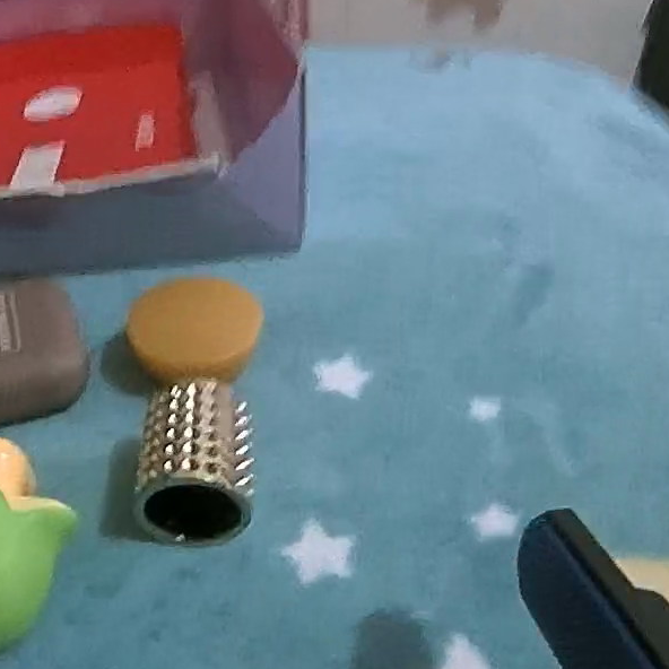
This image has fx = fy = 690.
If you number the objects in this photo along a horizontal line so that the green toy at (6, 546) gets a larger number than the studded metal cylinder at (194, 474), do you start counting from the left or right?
Right
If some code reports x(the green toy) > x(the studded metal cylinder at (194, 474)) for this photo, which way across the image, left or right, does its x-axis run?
Left
